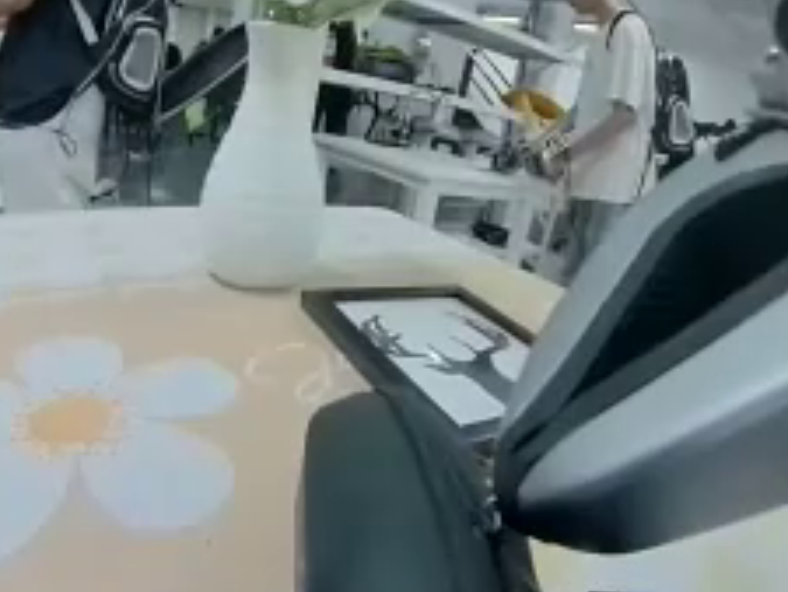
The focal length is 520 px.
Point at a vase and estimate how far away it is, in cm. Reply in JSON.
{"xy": [260, 180], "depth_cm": 37.1}
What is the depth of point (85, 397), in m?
0.242
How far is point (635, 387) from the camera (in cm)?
8.7
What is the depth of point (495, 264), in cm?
62.5
